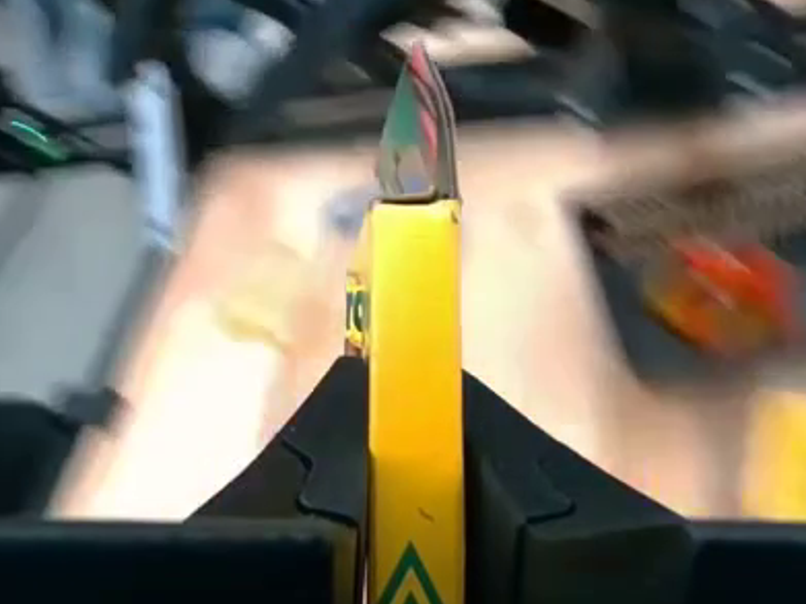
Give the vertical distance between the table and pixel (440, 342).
27.9 centimetres
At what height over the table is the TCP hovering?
24.8 centimetres
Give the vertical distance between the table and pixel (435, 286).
28.3 centimetres
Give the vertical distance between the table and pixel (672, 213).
2.9 centimetres
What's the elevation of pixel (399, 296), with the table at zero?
28.3 centimetres
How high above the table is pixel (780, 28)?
2.4 centimetres
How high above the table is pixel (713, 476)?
0.0 centimetres
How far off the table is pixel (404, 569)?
26.8 centimetres
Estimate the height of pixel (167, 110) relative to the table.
8.1 centimetres
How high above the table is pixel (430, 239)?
28.6 centimetres
